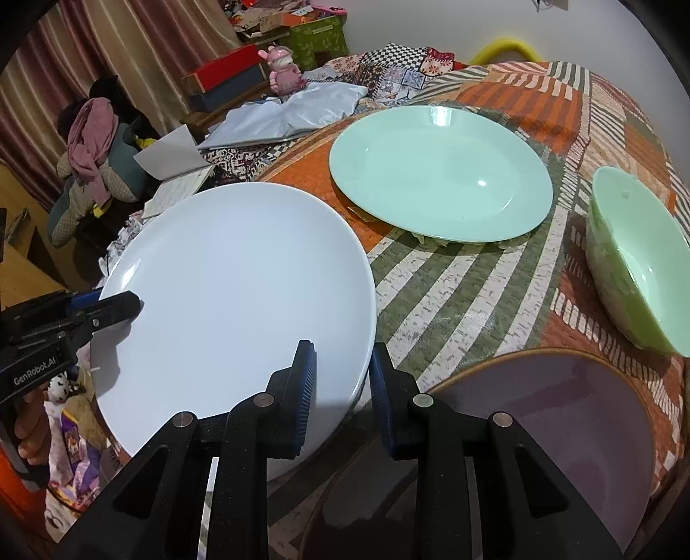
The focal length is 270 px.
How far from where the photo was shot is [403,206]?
0.17 m

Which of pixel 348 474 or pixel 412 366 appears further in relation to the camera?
pixel 412 366

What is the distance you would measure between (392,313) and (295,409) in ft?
0.25

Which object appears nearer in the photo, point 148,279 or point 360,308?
point 360,308

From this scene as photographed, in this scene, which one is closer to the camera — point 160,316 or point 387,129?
point 160,316

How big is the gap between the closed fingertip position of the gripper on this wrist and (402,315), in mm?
39

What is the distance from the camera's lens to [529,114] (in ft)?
0.68

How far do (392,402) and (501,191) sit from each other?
177 mm

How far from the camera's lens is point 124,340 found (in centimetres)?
14.1

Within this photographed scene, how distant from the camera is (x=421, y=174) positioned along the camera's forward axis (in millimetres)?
185

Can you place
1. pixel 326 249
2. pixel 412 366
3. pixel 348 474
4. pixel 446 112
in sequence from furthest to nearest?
1. pixel 446 112
2. pixel 326 249
3. pixel 412 366
4. pixel 348 474

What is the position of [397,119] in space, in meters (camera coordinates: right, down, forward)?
(0.059, -0.164, 0.221)

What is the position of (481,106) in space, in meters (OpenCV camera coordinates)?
(0.173, -0.216, 0.231)

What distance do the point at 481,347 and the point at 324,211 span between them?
0.11m

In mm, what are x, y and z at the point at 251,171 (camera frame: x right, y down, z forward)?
(-193, -259, 539)

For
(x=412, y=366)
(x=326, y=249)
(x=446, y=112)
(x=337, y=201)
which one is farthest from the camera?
(x=446, y=112)

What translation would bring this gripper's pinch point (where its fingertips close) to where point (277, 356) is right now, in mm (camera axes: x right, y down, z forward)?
(-32, 0, 4)

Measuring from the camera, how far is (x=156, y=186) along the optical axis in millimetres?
743

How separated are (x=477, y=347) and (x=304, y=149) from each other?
22.0 cm

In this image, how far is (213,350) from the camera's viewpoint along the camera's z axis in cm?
14.2

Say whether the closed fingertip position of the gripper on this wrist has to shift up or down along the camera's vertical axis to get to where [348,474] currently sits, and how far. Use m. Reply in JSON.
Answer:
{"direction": "down", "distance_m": 0.037}

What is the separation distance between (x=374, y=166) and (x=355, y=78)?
81.0 centimetres

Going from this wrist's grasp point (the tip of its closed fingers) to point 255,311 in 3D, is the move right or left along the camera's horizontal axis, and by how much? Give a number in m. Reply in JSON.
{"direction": "left", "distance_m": 0.048}

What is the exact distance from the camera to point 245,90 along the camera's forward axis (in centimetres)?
76.1

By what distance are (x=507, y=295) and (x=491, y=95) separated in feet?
1.02

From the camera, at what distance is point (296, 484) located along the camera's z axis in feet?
0.32

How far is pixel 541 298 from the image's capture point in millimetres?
115
